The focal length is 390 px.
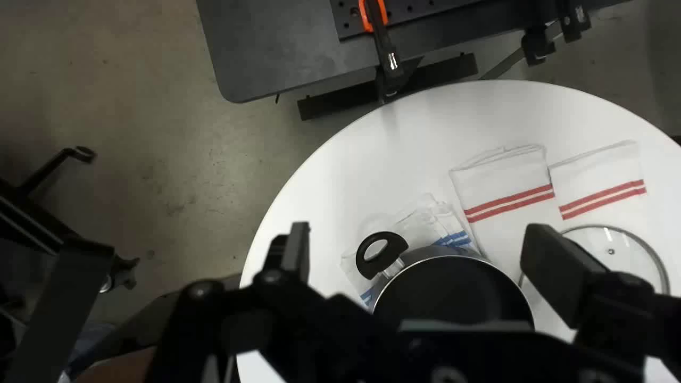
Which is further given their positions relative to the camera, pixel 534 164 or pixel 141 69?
pixel 141 69

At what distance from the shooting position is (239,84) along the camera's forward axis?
536 millimetres

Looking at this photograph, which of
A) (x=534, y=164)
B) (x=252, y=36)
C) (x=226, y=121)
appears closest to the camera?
(x=252, y=36)

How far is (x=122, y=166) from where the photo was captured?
1555 mm

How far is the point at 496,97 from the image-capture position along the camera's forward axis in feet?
2.163

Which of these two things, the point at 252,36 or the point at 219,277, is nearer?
the point at 252,36

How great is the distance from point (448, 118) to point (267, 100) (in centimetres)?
98.9

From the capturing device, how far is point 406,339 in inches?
3.39

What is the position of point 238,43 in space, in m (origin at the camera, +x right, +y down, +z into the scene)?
(-0.140, -0.204, 0.531)

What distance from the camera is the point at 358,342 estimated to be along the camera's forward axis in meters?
0.084

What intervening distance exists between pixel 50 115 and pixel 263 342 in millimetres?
1867

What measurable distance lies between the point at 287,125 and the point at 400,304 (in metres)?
1.012

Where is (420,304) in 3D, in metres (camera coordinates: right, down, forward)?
(0.134, 0.189, 0.664)

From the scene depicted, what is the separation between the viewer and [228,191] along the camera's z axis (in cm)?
154.1

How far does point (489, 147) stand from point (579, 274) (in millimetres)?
578

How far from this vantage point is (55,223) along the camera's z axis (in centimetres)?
129.8

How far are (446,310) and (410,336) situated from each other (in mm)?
615

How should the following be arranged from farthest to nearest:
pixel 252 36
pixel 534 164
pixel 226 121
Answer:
pixel 226 121
pixel 534 164
pixel 252 36

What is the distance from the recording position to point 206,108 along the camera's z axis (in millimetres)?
1522

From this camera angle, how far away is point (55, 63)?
1.539 metres

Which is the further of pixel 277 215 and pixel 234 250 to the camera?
pixel 234 250

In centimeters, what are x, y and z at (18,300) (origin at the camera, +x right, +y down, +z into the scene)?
(-125.2, 41.8, 151.8)

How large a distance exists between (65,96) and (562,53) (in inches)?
76.34
